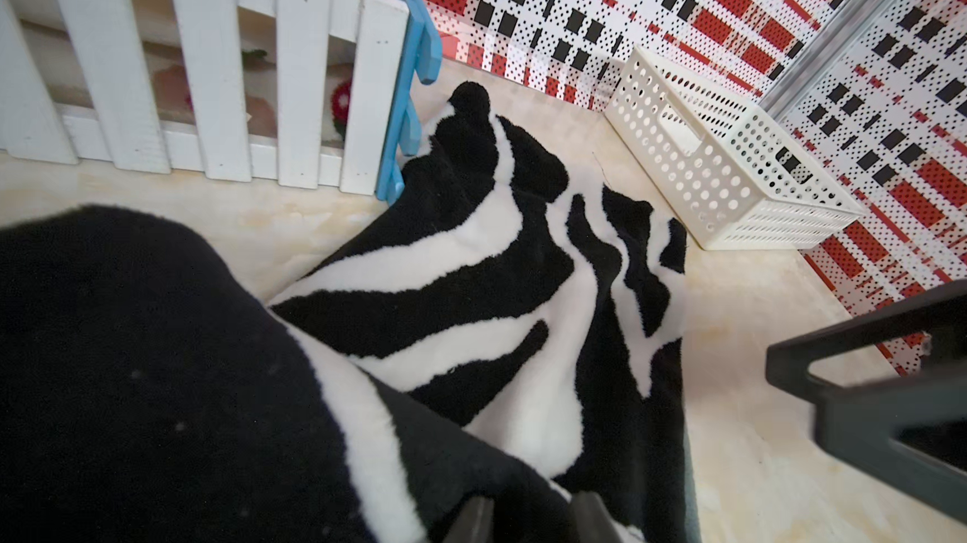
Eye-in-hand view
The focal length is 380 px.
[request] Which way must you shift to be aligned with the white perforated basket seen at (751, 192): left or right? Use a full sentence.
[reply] To reach the white perforated basket seen at (751, 192), the hand has to go right.
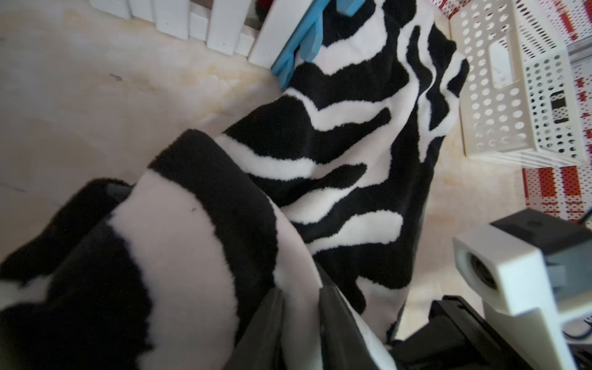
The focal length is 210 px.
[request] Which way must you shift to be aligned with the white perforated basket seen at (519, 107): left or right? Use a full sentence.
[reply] To reach the white perforated basket seen at (519, 107), the hand has to go right.
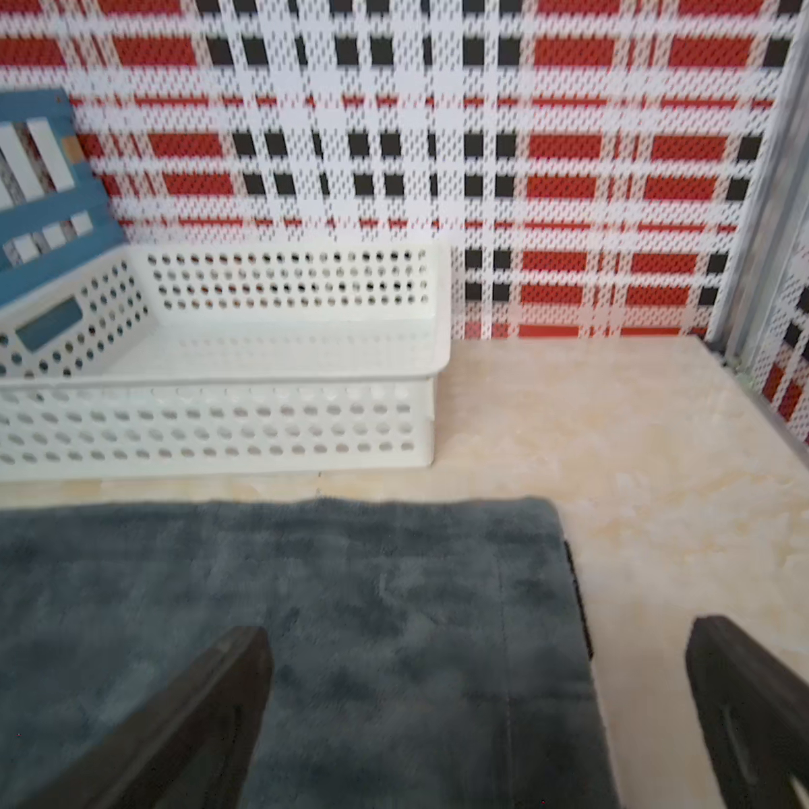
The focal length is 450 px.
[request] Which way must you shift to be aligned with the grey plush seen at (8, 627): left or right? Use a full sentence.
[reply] To reach the grey plush seen at (8, 627), the hand has to go left.
